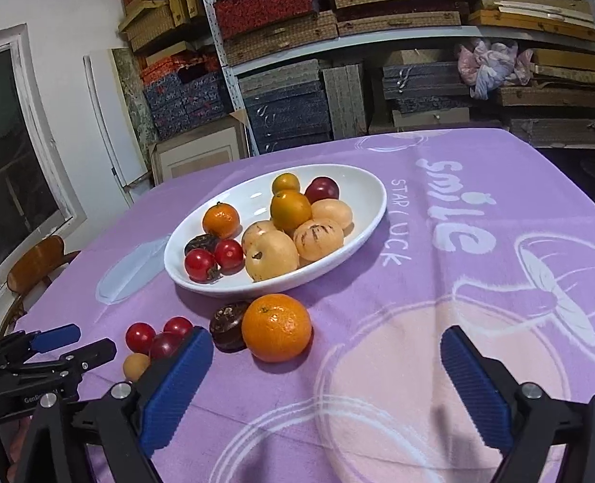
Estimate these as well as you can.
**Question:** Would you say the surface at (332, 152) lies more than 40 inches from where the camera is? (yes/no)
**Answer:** No.

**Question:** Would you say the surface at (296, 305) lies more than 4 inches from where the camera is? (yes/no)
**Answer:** Yes.

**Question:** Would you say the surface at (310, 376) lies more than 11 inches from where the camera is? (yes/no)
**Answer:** No.

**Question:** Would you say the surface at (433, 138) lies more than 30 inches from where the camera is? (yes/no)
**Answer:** No.

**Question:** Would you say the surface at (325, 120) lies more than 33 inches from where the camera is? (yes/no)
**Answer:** Yes.

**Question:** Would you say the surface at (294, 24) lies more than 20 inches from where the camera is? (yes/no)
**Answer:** Yes.

